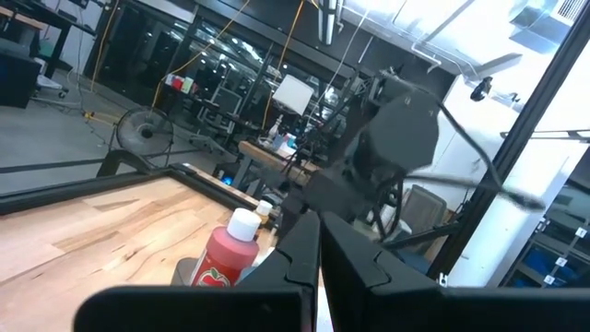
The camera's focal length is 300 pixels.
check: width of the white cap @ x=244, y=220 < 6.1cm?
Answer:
yes
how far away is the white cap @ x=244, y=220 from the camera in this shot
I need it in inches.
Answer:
10.9in
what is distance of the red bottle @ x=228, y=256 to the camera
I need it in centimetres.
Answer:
26.2cm
